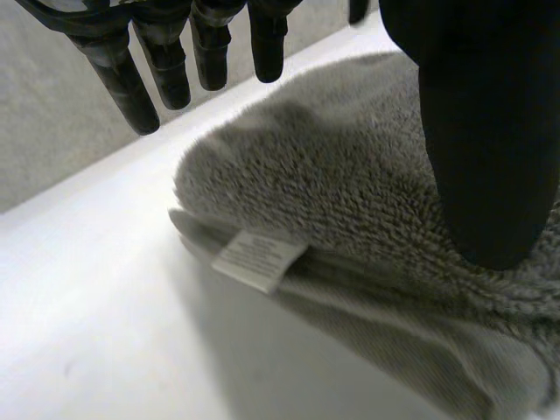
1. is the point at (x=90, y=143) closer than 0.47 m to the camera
no
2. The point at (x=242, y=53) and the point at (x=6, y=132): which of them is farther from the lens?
the point at (x=242, y=53)
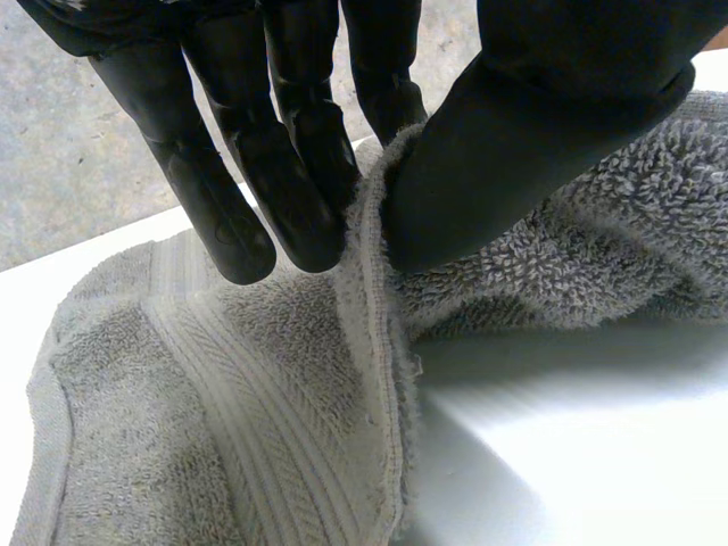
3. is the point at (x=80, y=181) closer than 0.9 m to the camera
yes
